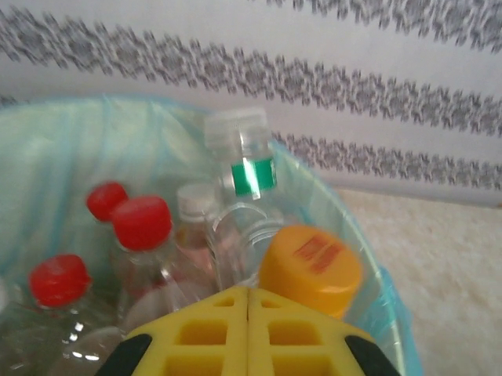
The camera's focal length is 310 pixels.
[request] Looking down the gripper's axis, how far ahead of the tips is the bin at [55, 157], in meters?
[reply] 0.129
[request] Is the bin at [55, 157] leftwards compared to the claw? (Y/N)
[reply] Y
